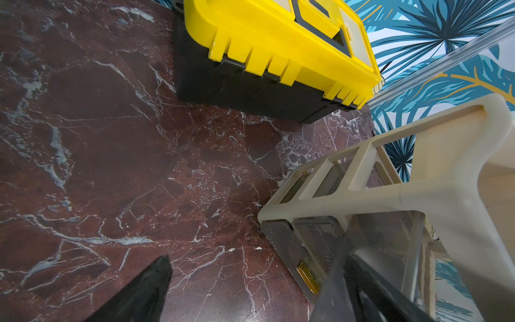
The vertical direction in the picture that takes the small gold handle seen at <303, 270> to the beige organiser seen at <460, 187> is up.
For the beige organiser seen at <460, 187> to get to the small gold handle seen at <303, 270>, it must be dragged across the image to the left.
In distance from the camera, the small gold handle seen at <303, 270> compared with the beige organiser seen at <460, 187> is farther.
